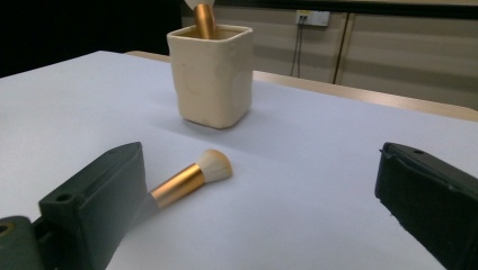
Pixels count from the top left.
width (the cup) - 0.094 meters
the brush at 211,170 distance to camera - 0.221 meters
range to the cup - 0.253 meters
